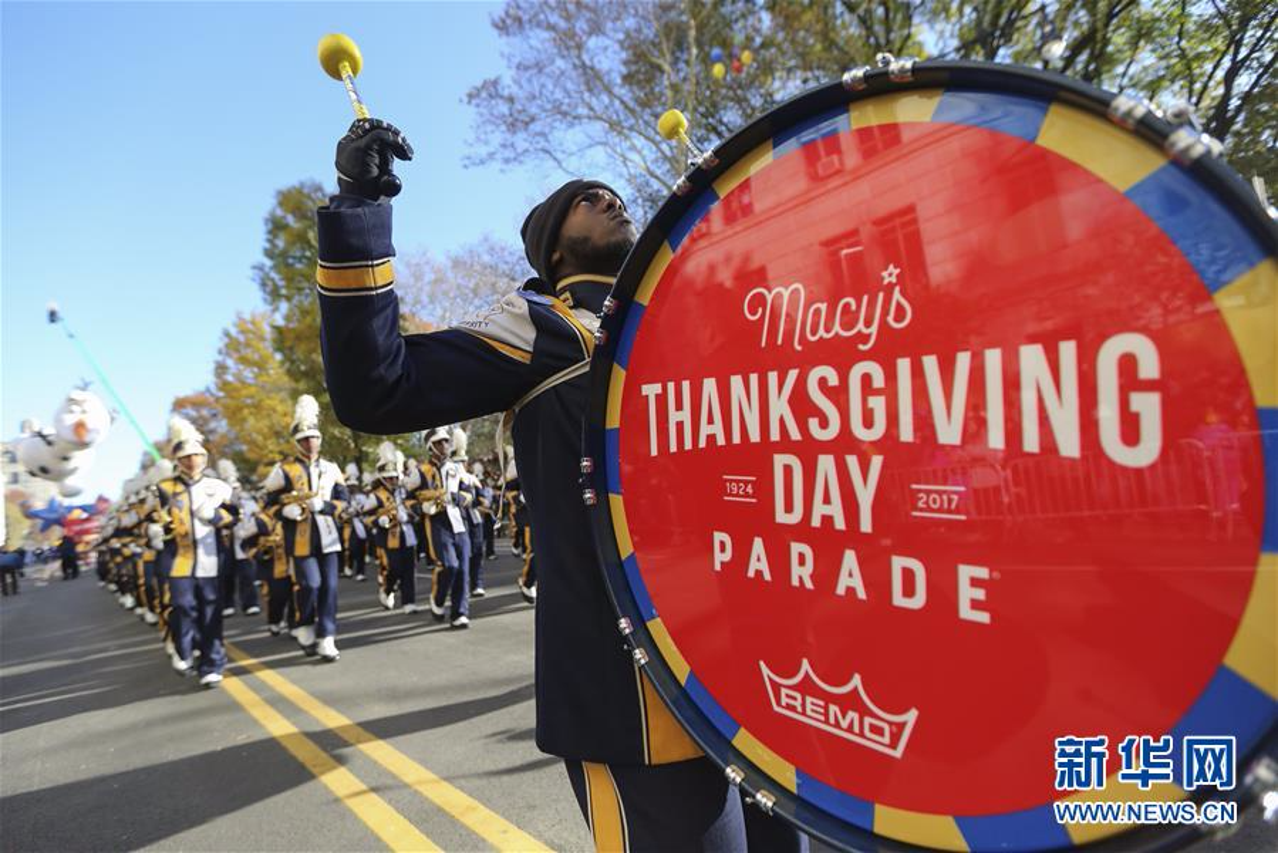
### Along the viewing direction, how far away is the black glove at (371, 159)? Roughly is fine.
approx. 153 centimeters

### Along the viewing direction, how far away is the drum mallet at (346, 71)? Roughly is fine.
approx. 162 centimeters

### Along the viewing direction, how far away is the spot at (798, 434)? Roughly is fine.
approx. 132 centimeters

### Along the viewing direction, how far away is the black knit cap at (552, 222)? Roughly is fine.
approx. 175 centimeters

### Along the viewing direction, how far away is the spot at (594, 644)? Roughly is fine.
approx. 158 centimeters

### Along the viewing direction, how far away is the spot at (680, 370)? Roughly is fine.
approx. 144 centimeters

